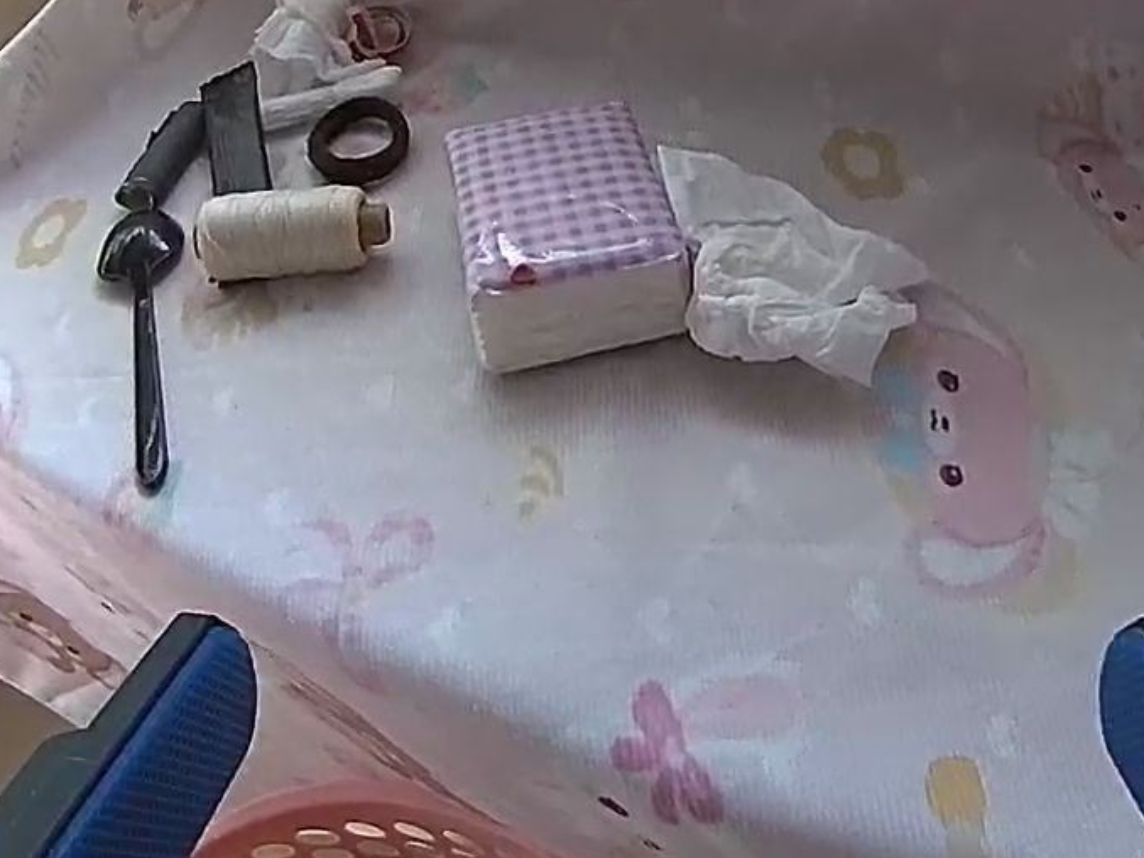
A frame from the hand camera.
### Let me know whether the pink checked tissue pack exceeds 1 in in width.
Options: Yes | No
Yes

### As seen in the photo, which lies farther from the camera: the white tissue at 788,281 or the black spoon?
Options: the black spoon | the white tissue
the black spoon

### Compute the depth of the pink checked tissue pack in camera coordinates.
Options: 18.7 in | 9.4 in | 4.7 in
9.4 in

